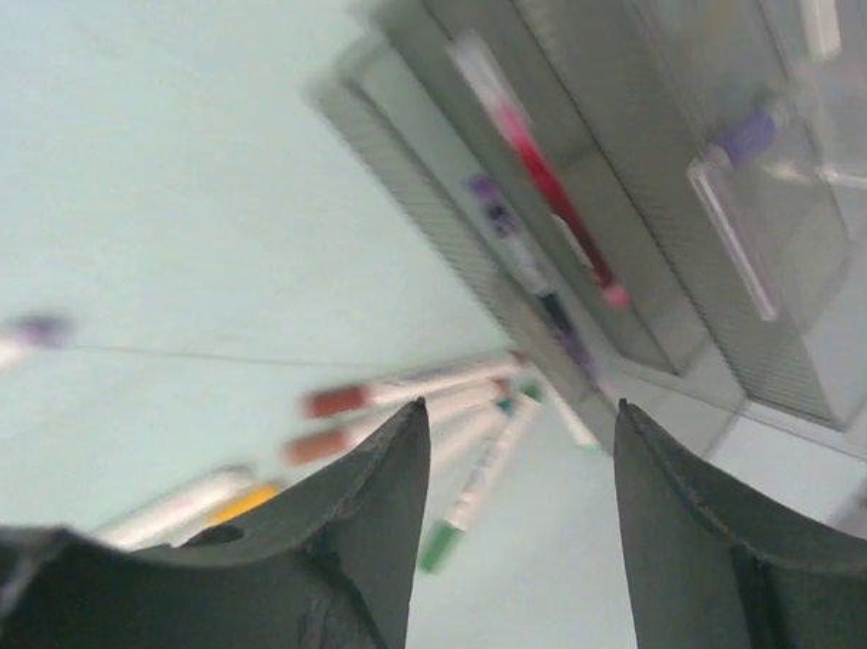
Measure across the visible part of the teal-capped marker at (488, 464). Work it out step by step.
True span: about 12.4 cm
Edge pixels: (425, 571), (536, 385)
Span in the image = sqrt((536 - 425)^2 + (571 - 385)^2) = 217 px
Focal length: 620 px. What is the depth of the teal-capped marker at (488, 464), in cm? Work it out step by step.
Distance = focal length * true span / span in the image = 620 * 12.4 / 217 = 35.4 cm
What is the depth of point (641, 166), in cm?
21.6
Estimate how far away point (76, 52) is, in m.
0.227
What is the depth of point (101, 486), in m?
0.261
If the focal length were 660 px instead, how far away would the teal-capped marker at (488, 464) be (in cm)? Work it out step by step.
Distance = focal length * true span / span in the image = 660 * 12.4 / 217 = 37.7 cm
